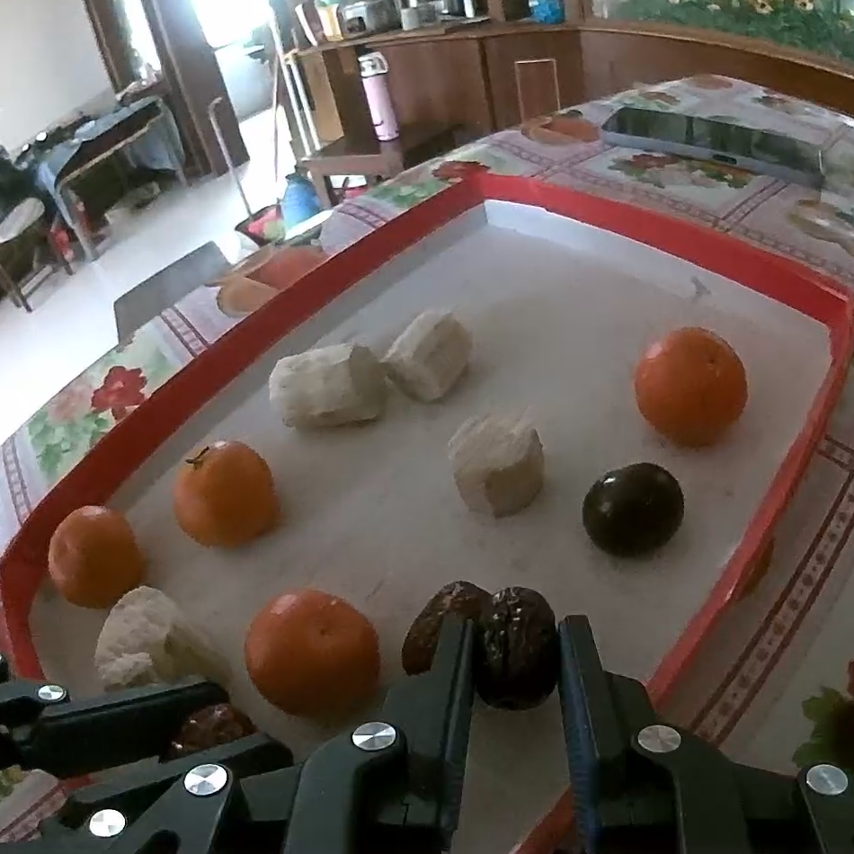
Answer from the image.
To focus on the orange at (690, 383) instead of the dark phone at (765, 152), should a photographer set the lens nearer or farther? Nearer.
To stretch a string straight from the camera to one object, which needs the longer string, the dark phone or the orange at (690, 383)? The dark phone.
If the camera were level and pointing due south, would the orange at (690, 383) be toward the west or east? West.
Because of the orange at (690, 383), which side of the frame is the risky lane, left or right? Right.
